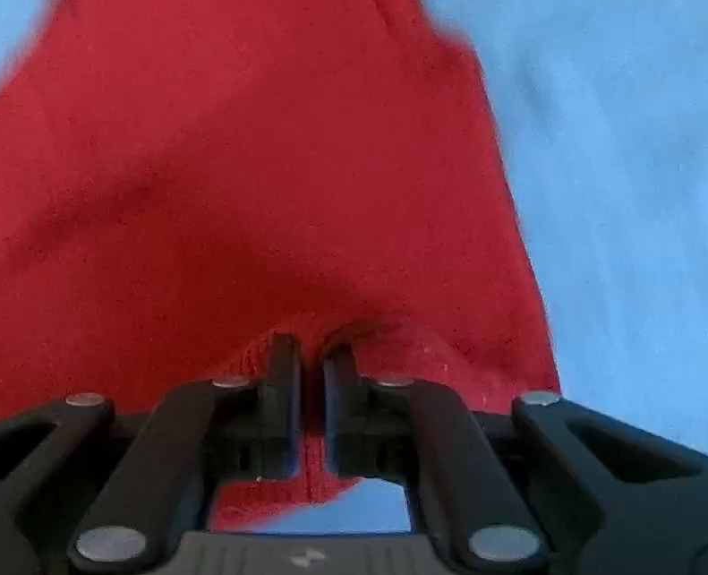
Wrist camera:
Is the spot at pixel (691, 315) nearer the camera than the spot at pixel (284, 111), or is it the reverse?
The spot at pixel (691, 315).
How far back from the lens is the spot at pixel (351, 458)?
9.7 cm.
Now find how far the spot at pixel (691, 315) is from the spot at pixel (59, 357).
38.9 cm.
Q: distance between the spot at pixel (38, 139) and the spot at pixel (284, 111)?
24.8 cm.
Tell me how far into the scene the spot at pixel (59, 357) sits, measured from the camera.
42.8 cm.
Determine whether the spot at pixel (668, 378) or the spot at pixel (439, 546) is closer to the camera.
The spot at pixel (439, 546).
